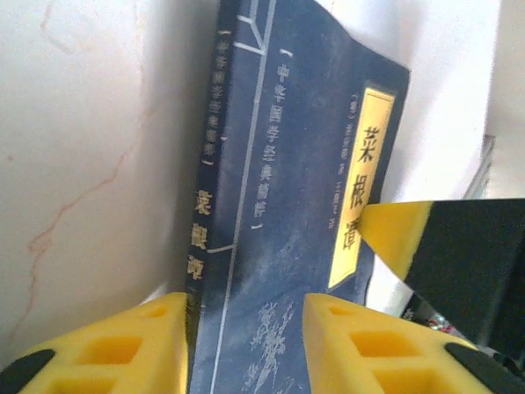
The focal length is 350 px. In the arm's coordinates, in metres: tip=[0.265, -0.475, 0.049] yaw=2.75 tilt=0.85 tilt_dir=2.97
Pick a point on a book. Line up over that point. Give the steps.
Book: pixel (305, 104)
Going straight down, the gripper lands at: (234, 302)
Error right in the image ≈ 0.030 m
Error up in the image ≈ 0.053 m
Image right, in the arm's axes = (cos(yaw), sin(yaw)) = (cos(2.75), sin(2.75)) = (-0.924, 0.382)
Image up, in the arm's axes = (-sin(yaw), cos(yaw)) = (-0.382, -0.924)
Move = error right × image right + error up × image up = 0.030 × (-0.924, 0.382) + 0.053 × (-0.382, -0.924) = (-0.048, -0.038) m
Target = tip + move = (0.265, -0.475) + (-0.048, -0.038) = (0.217, -0.513) m
Length of the move = √((-0.048)² + (-0.038)²) = 0.061 m
Lined up to begin with (within 0.02 m)? 0.061 ≥ 0.02, so no
